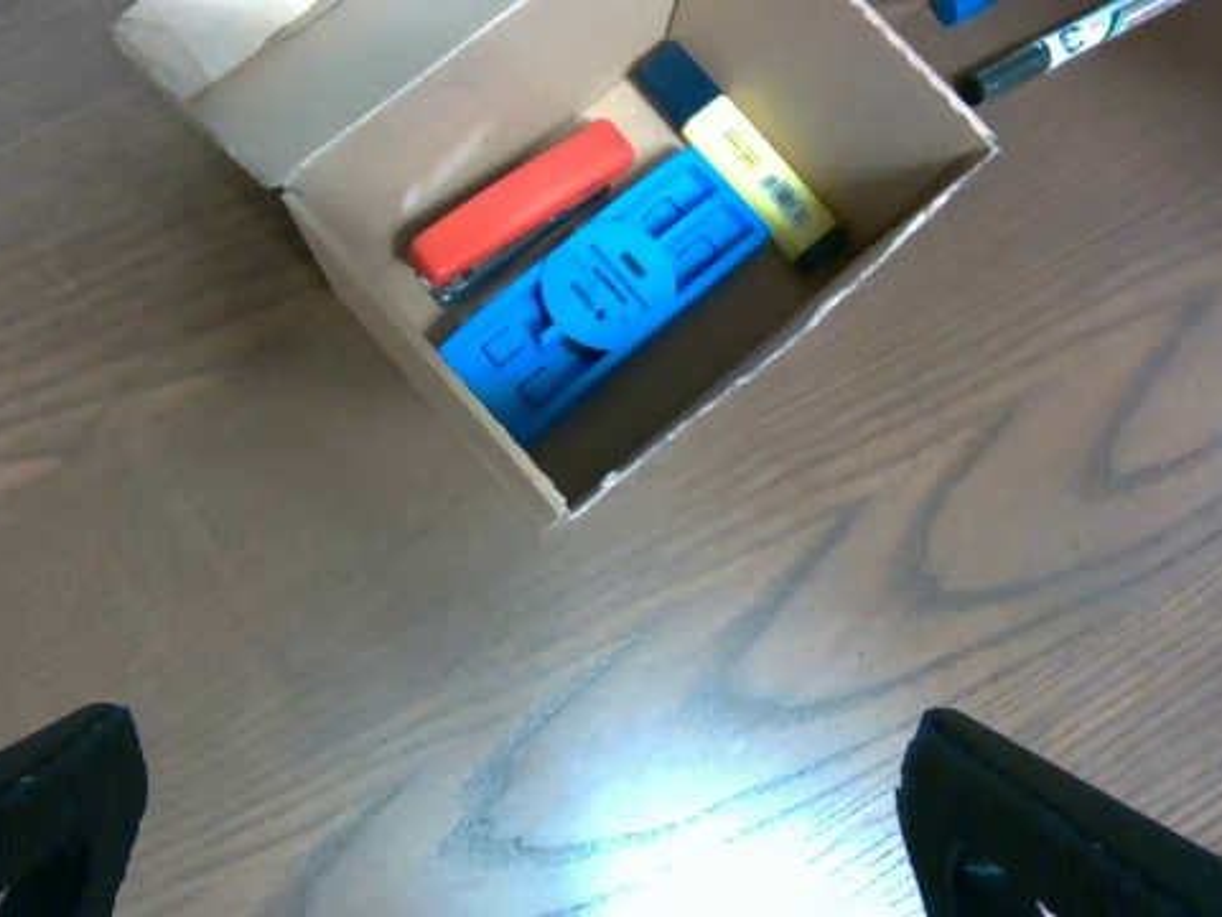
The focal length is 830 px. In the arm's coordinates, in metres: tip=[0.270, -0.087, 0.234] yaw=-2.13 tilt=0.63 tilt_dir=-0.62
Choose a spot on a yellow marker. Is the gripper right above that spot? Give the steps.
Yellow marker: at (681, 90)
Spot straight below the gripper: (486, 647)
Offset right in the image ≈ 0.081 m
Offset up in the image ≈ 0.237 m
Image right, in the arm's axes = (cos(yaw), sin(yaw)) = (cos(-2.13), sin(-2.13)) = (-0.531, -0.848)
Image up, in the arm's axes = (-sin(yaw), cos(yaw)) = (0.848, -0.531)
Move = offset right × image right + offset up × image up = 0.081 × (-0.531, -0.848) + 0.237 × (0.848, -0.531) = (0.158, -0.195) m
Target = tip + move = (0.270, -0.087) + (0.158, -0.195) = (0.428, -0.282) m
Length of the move = √(0.158² + (-0.195)²) = 0.251 m
Lined up (within 0.02 m)? 0.251 ≥ 0.02, so no
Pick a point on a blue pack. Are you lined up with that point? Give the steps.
Blue pack: at (675, 233)
Spot straight below the gripper: (486, 647)
Offset right in the image ≈ 0.075 m
Offset up in the image ≈ 0.167 m
Image right, in the arm's axes = (cos(yaw), sin(yaw)) = (cos(-2.13), sin(-2.13)) = (-0.531, -0.848)
Image up, in the arm's axes = (-sin(yaw), cos(yaw)) = (0.848, -0.531)
Move = offset right × image right + offset up × image up = 0.075 × (-0.531, -0.848) + 0.167 × (0.848, -0.531) = (0.102, -0.152) m
Target = tip + move = (0.270, -0.087) + (0.102, -0.152) = (0.372, -0.239) m
Length of the move = √(0.102² + (-0.152)²) = 0.183 m
Lined up (within 0.02 m)? 0.183 ≥ 0.02, so no
